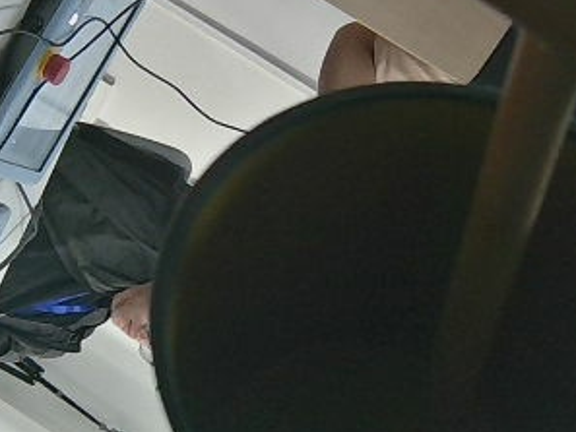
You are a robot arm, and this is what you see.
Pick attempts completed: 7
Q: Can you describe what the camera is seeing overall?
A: A large, dark round object very close to the camera blocks much of the view. Behind it, the tilted scene shows a person in dark clothing, a red button on a yellow base, some black cables and pale surfaces. Part of what looks like another person's bare skin shows near the top.
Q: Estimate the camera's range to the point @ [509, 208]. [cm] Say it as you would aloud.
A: thirteen centimetres
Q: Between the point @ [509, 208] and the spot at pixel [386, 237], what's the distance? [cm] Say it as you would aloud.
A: three centimetres
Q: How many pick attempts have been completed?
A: 7 pick attempts have been completed.
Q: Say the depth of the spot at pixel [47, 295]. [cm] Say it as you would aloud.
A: one hundred sixty-seven centimetres
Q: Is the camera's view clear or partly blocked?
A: Partly blocked
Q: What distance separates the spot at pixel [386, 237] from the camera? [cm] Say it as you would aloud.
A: sixteen centimetres
